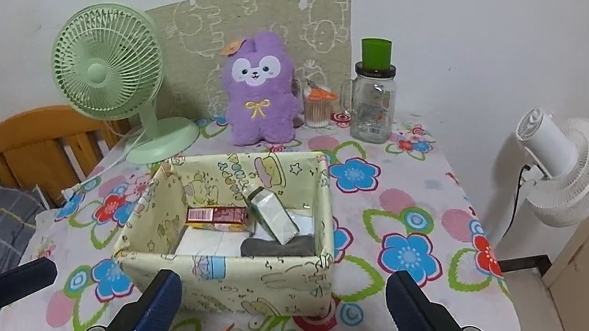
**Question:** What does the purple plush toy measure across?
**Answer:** 12.3 cm

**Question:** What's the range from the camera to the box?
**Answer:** 22.9 cm

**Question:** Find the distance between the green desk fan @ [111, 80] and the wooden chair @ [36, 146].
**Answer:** 62.9 cm

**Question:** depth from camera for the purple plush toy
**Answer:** 49.1 cm

